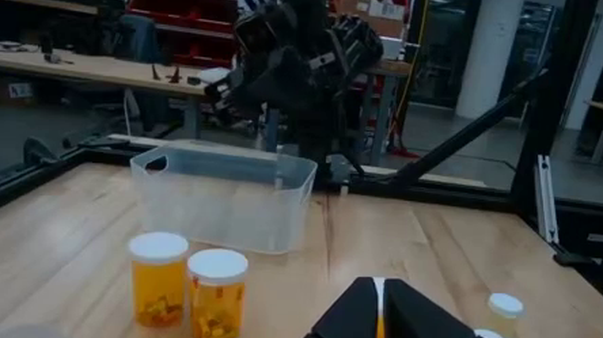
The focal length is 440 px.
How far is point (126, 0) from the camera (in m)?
3.625
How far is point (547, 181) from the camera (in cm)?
74.0
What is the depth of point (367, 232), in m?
0.615
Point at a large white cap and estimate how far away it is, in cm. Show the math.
Pixel: (507, 306)
Opposite edges: (489, 297), (522, 313)
Apparent size = √((522 − 489)² + (313 − 297)²) = 37 px
True size ≈ 2.8 cm
Distance from the camera = focal length × true size / apparent size = 440 × 2.8 / 37 = 33.3 cm
